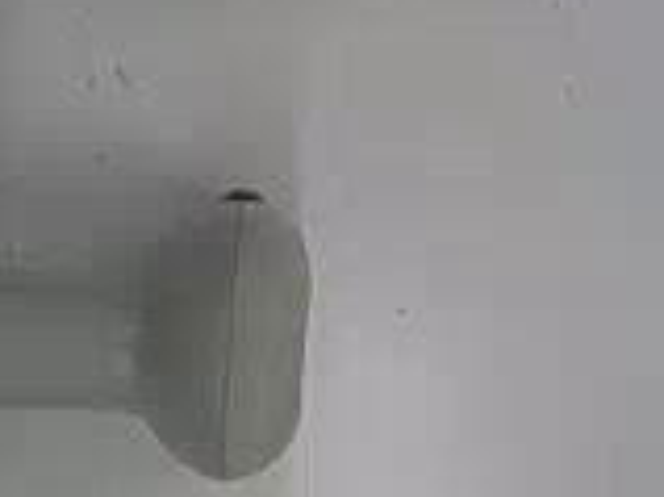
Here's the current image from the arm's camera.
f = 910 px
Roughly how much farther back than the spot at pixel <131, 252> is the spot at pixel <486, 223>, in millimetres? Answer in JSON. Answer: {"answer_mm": 67}
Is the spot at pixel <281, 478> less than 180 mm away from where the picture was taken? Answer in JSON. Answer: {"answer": false}
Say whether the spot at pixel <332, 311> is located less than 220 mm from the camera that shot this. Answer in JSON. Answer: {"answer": false}
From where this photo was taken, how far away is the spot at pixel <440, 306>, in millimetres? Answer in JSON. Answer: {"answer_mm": 308}
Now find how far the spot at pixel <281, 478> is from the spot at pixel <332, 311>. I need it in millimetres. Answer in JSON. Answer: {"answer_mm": 55}
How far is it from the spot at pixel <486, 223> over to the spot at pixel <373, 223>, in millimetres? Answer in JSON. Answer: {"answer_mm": 46}
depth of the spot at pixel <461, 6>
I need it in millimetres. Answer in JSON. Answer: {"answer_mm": 302}
